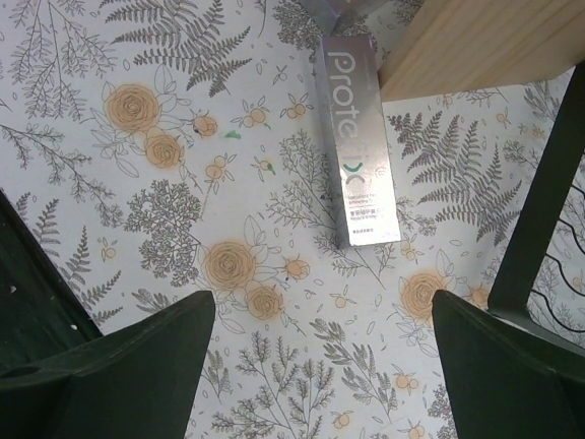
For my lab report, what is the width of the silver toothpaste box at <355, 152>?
4.9 centimetres, roughly.
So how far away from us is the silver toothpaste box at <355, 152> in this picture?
Close to 31.2 centimetres.
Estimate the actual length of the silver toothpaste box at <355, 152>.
close to 16.6 centimetres
